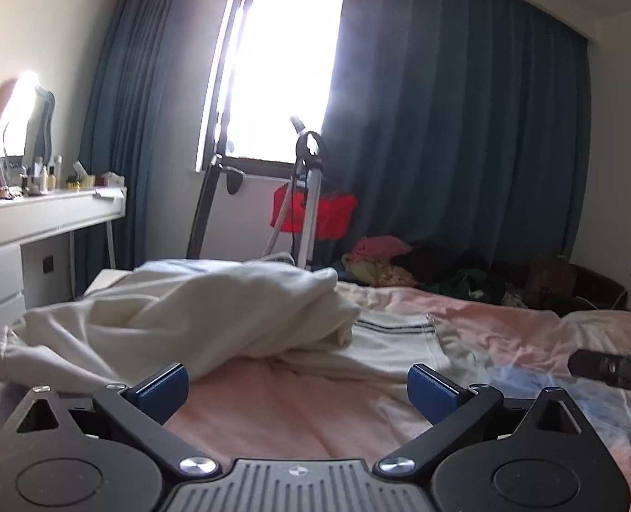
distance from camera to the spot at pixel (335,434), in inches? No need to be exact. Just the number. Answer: 14
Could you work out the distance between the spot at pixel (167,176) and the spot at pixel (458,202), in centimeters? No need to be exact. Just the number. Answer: 176
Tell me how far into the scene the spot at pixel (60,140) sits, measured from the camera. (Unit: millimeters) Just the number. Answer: 1602
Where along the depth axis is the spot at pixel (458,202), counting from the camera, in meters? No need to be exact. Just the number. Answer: 1.82
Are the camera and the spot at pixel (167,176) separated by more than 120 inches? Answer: No
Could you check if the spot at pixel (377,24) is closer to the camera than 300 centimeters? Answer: Yes
